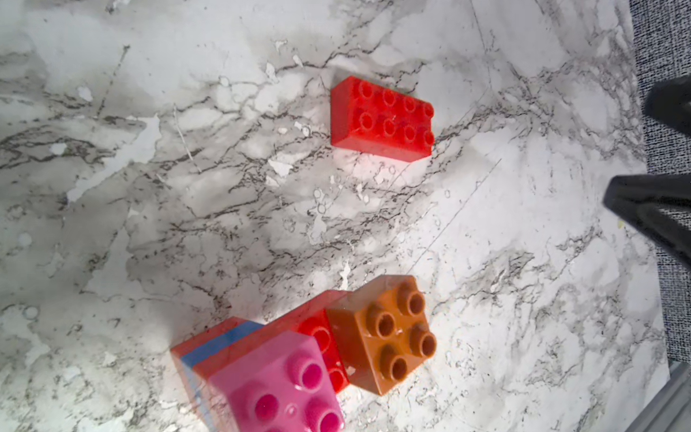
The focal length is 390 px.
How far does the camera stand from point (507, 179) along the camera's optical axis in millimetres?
317

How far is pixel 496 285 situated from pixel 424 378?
97 mm

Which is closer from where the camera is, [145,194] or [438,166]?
[145,194]

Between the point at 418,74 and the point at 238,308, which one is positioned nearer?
the point at 238,308

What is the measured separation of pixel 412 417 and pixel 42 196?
21.9 cm

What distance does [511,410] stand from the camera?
29.8 cm

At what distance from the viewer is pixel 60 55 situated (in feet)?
0.48

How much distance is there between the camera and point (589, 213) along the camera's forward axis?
1.311ft

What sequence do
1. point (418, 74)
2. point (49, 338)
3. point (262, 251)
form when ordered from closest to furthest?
point (49, 338) < point (262, 251) < point (418, 74)

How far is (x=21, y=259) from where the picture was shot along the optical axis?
0.434 ft

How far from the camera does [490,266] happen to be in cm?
29.4

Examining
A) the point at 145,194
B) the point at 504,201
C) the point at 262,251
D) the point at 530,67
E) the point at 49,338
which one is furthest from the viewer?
the point at 530,67

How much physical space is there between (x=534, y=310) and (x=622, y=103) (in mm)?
290

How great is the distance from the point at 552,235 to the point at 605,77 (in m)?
0.20

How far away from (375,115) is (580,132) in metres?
0.29

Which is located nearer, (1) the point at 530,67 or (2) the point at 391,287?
(2) the point at 391,287

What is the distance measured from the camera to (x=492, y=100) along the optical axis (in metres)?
0.31

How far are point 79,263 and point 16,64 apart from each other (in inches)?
2.72

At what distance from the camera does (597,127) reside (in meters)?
0.42

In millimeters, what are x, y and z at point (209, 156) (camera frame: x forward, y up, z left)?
(176, 24, 62)

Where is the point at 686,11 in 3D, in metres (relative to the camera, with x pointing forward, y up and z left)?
(0.525, 0.241, -0.432)

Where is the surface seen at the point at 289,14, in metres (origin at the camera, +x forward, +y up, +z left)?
(0.207, 0.097, 0.029)

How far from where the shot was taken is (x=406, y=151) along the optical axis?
22.7cm
